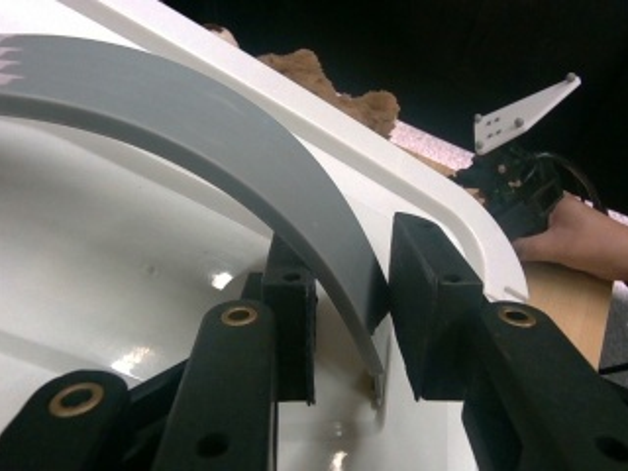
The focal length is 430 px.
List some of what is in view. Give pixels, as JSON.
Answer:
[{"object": "curved grey strap", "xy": [193, 138]}]

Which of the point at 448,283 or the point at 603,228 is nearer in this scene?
the point at 448,283

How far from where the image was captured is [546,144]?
3.637ft

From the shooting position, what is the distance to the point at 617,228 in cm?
37.0

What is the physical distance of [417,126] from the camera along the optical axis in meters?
1.266

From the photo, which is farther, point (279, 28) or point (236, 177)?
point (279, 28)

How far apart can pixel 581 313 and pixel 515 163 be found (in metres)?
0.164

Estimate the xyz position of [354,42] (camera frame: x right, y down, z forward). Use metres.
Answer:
(0.111, -0.534, 1.174)

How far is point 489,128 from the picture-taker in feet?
1.182

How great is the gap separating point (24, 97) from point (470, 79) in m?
1.193

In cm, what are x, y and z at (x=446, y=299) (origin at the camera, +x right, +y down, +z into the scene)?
(2.4, 1.2, 7.7)

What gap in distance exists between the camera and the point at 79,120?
68 mm

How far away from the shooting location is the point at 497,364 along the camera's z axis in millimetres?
64

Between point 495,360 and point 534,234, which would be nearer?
point 495,360

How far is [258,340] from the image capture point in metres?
0.066

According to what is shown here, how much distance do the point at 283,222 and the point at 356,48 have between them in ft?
4.023

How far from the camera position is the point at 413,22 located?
3.534ft

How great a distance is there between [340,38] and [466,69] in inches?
13.88
